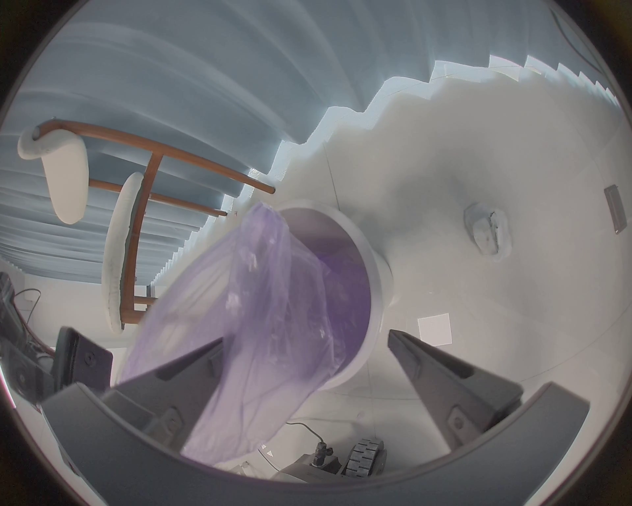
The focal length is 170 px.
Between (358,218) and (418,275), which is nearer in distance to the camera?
(418,275)

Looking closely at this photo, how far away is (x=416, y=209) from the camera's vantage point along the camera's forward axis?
1.080 feet

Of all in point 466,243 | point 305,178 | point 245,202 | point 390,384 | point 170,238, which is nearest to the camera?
point 466,243

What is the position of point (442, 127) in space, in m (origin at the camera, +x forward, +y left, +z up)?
(0.291, -0.312, 0.309)

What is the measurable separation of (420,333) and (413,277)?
119 millimetres

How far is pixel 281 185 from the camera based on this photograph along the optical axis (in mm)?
569

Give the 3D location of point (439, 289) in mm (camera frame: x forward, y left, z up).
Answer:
(290, -250, -68)

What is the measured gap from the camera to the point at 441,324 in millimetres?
279

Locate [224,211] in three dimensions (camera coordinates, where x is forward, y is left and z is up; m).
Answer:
(0.763, 0.441, 0.209)

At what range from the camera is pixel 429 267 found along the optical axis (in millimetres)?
307

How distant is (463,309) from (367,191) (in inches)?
13.38

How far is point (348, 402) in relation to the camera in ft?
1.17

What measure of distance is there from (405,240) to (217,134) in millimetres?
567

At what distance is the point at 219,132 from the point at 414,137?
0.53 meters

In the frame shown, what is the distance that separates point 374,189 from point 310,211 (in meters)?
0.27

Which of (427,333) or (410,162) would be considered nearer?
(427,333)

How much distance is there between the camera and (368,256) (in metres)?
0.14

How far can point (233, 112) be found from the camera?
380 mm

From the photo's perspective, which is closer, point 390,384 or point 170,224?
point 390,384

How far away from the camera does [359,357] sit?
0.13 meters

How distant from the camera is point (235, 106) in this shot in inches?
14.54

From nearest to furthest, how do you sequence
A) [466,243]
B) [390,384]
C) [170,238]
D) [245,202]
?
[466,243], [390,384], [245,202], [170,238]

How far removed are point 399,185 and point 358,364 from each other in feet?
1.22
